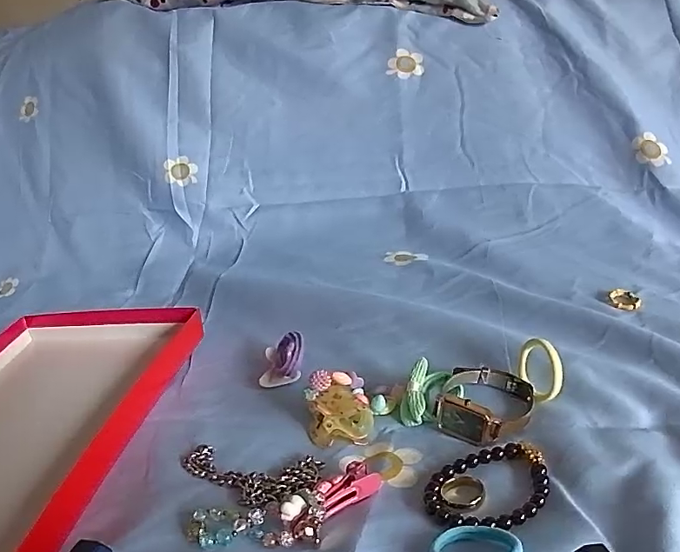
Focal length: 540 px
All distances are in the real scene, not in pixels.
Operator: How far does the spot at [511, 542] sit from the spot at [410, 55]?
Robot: 24.8 inches
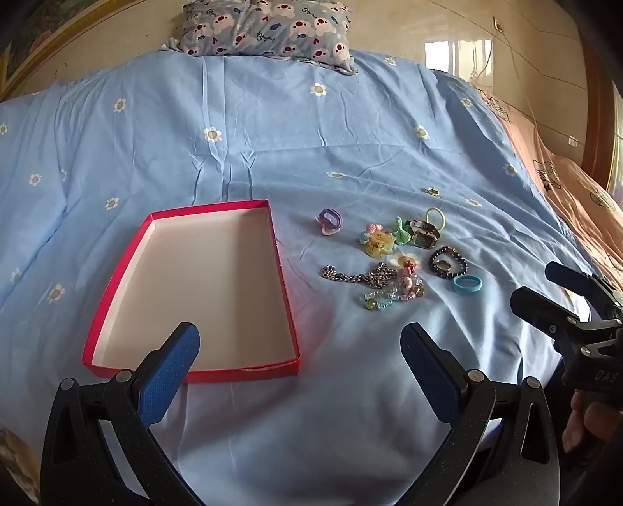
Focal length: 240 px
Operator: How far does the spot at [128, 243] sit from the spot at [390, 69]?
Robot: 34.8 inches
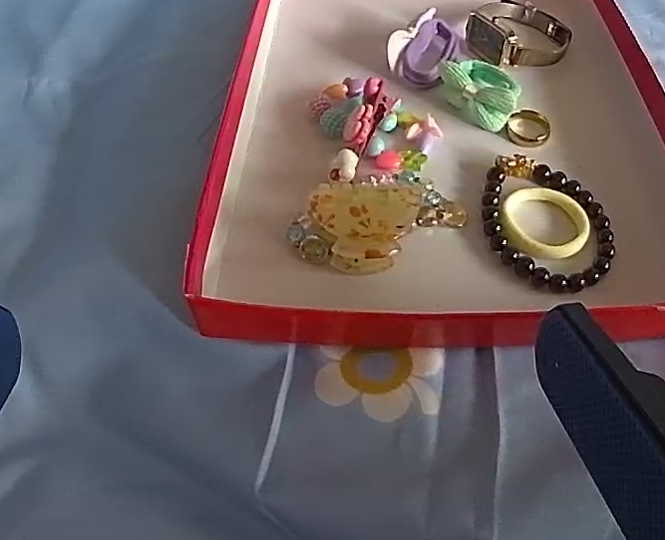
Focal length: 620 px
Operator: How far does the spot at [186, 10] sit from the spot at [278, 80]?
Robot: 5.1 inches
